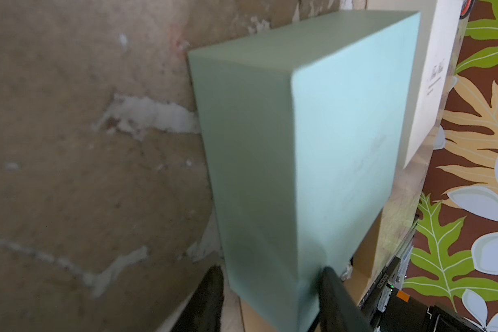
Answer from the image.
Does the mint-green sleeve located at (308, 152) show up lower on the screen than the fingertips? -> No.
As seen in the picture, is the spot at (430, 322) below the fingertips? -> Yes.
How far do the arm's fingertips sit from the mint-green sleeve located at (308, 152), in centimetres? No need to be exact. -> 5 centimetres in a straight line.
